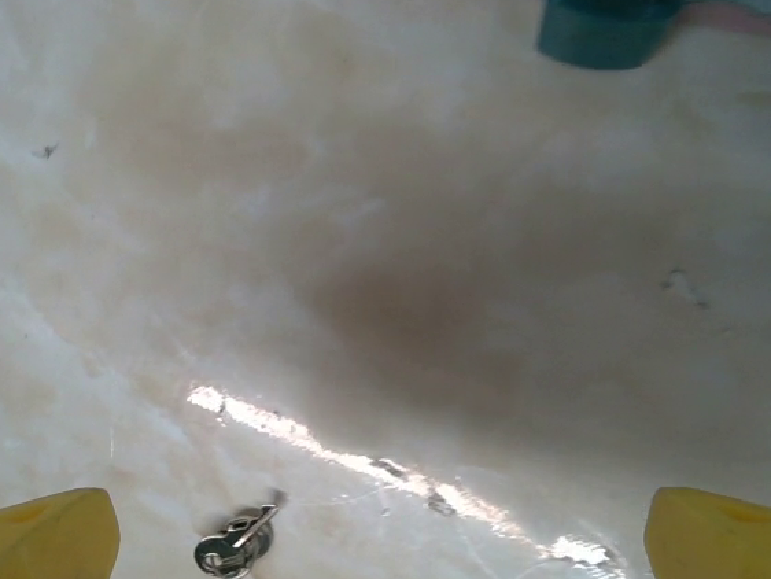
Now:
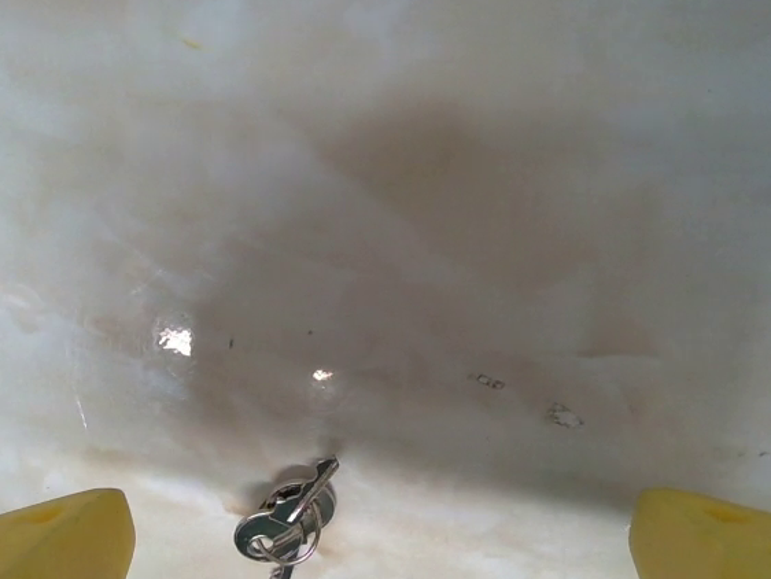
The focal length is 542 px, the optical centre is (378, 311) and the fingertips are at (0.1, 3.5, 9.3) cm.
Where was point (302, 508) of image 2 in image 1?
[246, 538]
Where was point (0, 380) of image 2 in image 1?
[64, 406]
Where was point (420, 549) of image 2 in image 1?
out of view
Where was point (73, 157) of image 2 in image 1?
[148, 270]
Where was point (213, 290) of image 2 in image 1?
[216, 370]
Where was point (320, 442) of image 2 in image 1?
[268, 491]
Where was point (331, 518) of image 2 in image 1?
[266, 552]
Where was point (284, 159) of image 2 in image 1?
[277, 295]
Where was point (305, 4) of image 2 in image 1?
[305, 205]
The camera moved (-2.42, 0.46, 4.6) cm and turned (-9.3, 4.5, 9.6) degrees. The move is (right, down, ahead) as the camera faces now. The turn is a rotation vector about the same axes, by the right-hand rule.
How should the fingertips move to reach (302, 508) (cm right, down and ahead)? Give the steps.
Same point in image 1: (246, 538)
Lens distortion: small
Corrected for the turn = (246, 538) rotated by (9.3, -4.5, -9.6) degrees = (240, 465)
Disparity in x = 240 − 302 = -62 px
Pixels from centre = 240 − 378 = -138 px
Depth = (focal length × move right − pixels from centre × move ahead) ÷ disparity = (542 × (-2.42) − (-138) × 4.6) ÷ (-62) = (-1311.64 − (-634.8)) ÷ (-62) = -676.84 ÷ (-62) = 10.9 cm
Right of the camera = (x − centre x) × depth ÷ focal length = (302 − 378) × 10.9 ÷ 542 = -1.5 cm
Down from the camera = (y − centre y) × depth ÷ focal length = (508 − 311) × 10.9 ÷ 542 = 4.0 cm
Offset = (right, down, depth) − fingertips = (-1.5, 4.0, 10.9) − (0.1, 3.5, 9.3) = (-1.6, 0.5, 1.6) cm
If I closed now, would that point be between the fingertips? maybe
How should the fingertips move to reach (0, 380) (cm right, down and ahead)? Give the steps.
Same point in image 1: (64, 406)
Lens distortion: small
Corrected for the turn = (64, 406) rotated by (9.3, -4.5, -9.6) degrees = (27, 376)
Disparity in x = 27 − 0 = 27 px
Pixels from centre = 27 − 378 = -351 px
Depth = (focal length × move right − pixels from centre × move ahead) ÷ disparity = (542 × (-2.42) − (-351) × 4.6) ÷ 27 = (-1311.64 − (-1614.6)) ÷ 27 = 302.96 ÷ 27 = 11.2 cm
Right of the camera ≈ -8.0 cm
Down from the camera ≈ 1.4 cm
Offset = (right, down, depth) − fingertips = (-8.0, 1.4, 11.2) − (0.1, 3.5, 9.3) = (-8.1, -2.1, 1.9) cm
If I closed now, would that point be between the fingertips? no
